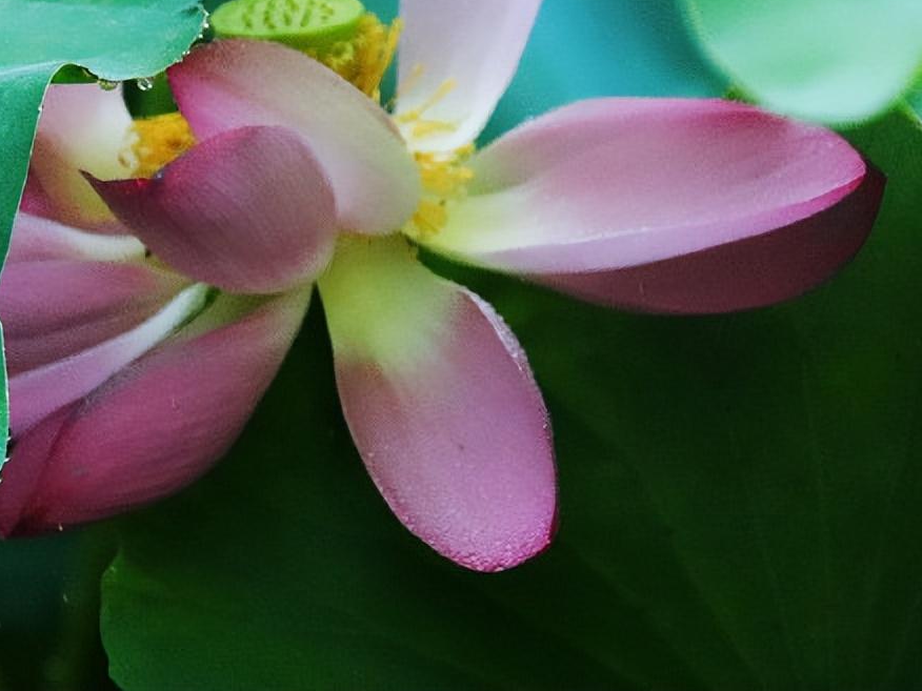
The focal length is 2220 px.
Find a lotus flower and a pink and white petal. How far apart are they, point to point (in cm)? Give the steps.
Lotus flower: pixel (355, 232), depth ≈ 47.8 cm
Pink and white petal: pixel (643, 186), depth ≈ 45.3 cm
Gap across the image ≈ 5.8 cm
Depth gap = 47.8 - 45.3 = 2.5 cm
Straight-line distance = √(gap across the image² + depth gap²) = √(5.8² + 2.5²) = 6.3 cm
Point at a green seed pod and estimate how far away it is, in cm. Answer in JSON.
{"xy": [289, 17], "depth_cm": 48.7}
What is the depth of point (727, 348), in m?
0.502
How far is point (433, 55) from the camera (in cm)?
51.5
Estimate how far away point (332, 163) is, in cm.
45.1
